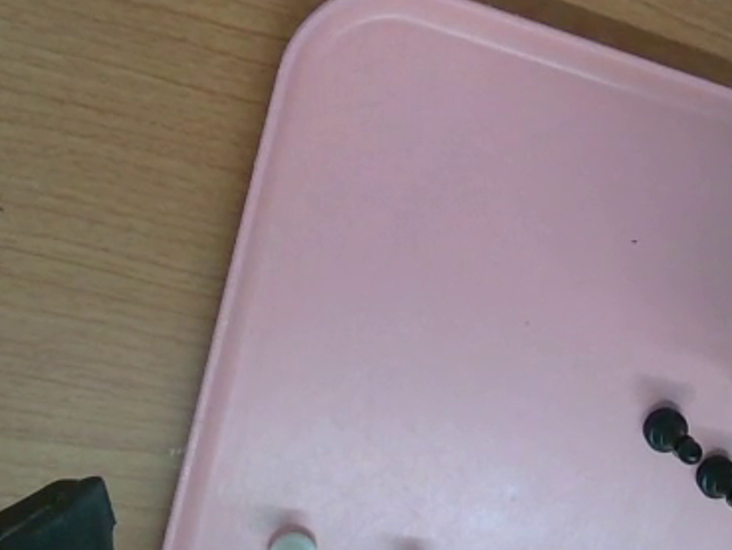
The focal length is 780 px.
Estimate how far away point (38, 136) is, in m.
0.22
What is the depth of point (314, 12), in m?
0.21
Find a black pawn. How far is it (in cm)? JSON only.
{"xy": [665, 431], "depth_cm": 27.1}
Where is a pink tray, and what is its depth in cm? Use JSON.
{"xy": [520, 233], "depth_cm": 25.1}
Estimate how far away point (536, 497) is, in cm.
27.2
